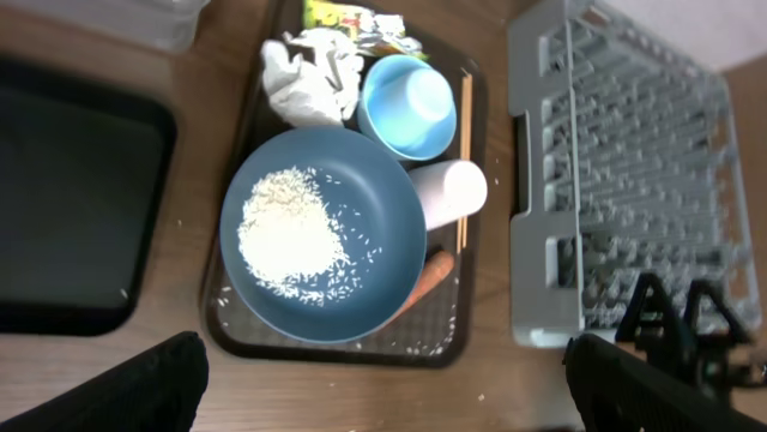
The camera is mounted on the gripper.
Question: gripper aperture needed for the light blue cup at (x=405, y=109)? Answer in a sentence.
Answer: It measures about 12cm.

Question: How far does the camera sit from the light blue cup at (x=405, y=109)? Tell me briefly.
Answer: Approximately 39cm.

